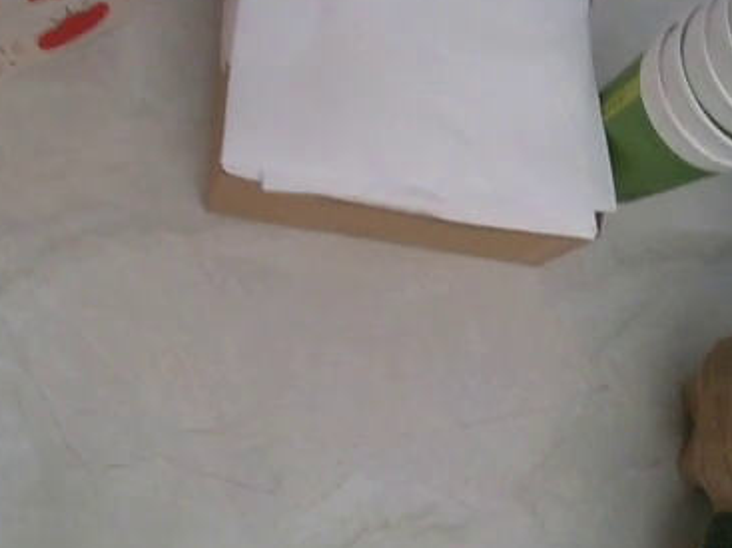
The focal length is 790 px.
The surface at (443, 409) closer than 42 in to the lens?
Yes.
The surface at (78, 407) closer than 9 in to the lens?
No.
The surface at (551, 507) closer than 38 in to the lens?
Yes.
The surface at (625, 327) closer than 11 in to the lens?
No.
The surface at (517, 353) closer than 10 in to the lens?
No.
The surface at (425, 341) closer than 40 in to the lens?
Yes.
